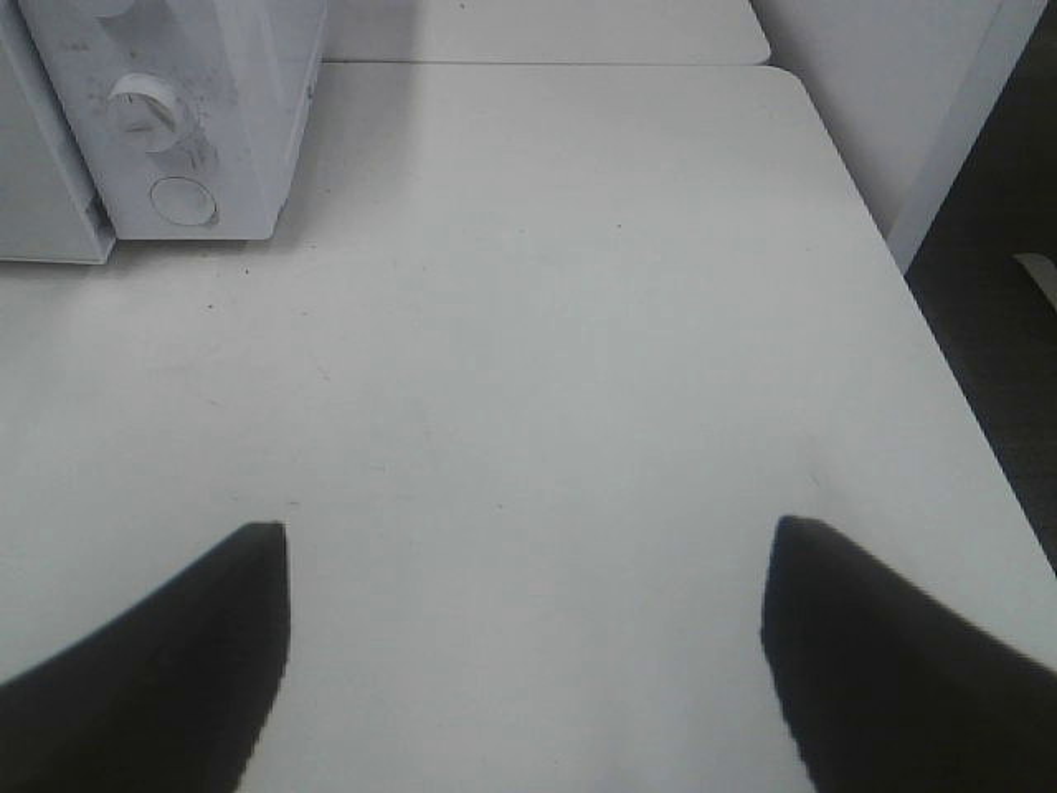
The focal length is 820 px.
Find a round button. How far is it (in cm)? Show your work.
Pixel: (182, 199)
Edges: (152, 201), (215, 201)
Size in pixels = 215 - 152 = 63 px
Real size: about 3.6 cm
Distance from the camera = focal length * real size / size in pixels = 820 * 3.6 / 63 = 46.9 cm
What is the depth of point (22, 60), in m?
0.419
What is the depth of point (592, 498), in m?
0.406
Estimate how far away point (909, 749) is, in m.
0.083
